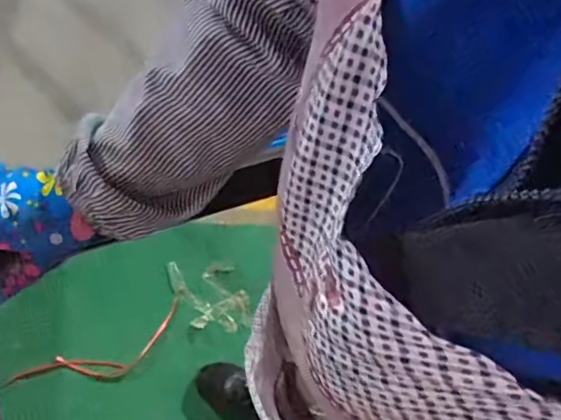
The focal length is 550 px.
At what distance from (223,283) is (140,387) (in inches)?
11.79

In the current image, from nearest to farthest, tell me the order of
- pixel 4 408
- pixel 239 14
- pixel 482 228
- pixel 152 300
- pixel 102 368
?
pixel 482 228 < pixel 239 14 < pixel 4 408 < pixel 102 368 < pixel 152 300

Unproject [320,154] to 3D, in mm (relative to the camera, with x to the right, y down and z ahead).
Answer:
(16, -25, 252)

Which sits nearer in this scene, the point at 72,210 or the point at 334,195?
the point at 334,195

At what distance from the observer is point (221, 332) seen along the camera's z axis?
1.254m

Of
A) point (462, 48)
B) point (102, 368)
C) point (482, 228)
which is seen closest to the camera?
point (482, 228)

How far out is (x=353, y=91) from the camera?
0.231 meters

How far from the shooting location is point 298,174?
0.866 feet

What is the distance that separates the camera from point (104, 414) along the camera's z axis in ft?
3.719

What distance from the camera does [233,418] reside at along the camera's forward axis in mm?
1142

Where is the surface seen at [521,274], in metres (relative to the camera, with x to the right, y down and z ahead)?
(0.070, 0.019, 0.184)

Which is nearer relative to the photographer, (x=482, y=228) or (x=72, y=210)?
(x=482, y=228)

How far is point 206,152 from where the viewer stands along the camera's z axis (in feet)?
1.382

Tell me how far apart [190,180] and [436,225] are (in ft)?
0.844

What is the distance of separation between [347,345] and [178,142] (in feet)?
0.770

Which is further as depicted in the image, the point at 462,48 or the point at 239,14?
the point at 239,14

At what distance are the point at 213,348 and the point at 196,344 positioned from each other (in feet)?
0.130

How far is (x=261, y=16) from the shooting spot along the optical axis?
369 mm

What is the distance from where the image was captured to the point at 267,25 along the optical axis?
1.222ft

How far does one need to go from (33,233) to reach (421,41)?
30.5 centimetres

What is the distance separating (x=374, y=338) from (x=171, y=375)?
3.544 ft

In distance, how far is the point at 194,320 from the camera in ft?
4.131

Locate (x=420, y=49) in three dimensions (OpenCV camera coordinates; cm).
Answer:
(5.2, -6.2, 22.8)
